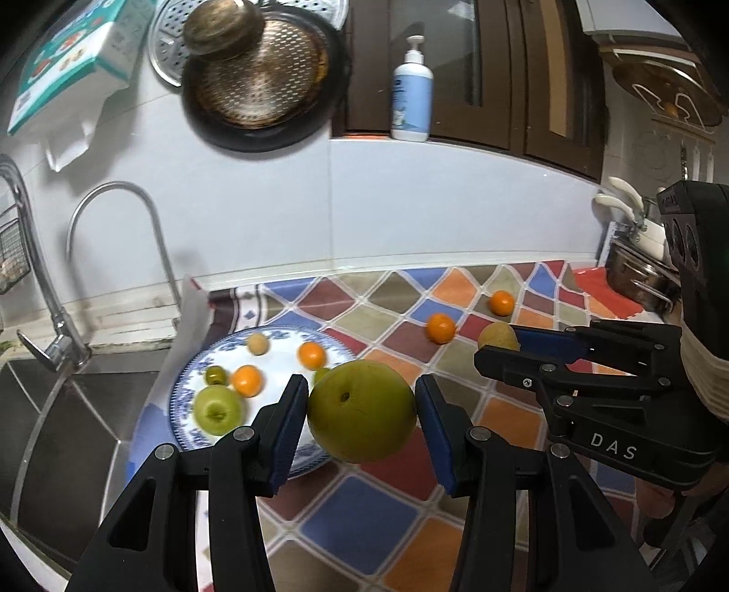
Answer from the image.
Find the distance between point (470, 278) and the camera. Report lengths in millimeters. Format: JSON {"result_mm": 467}
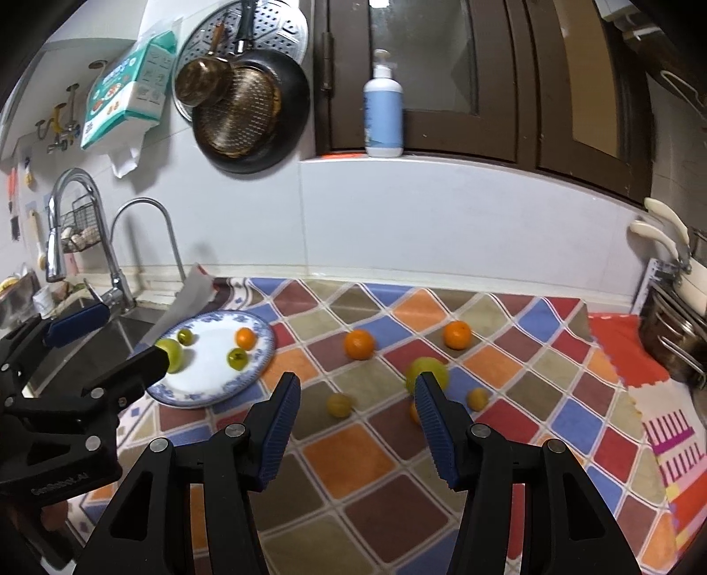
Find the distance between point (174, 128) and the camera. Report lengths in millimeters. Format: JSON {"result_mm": 372}
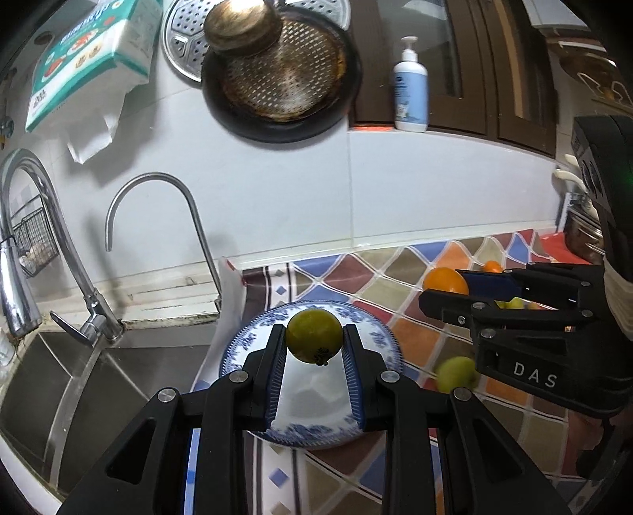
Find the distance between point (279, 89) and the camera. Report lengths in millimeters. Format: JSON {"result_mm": 251}
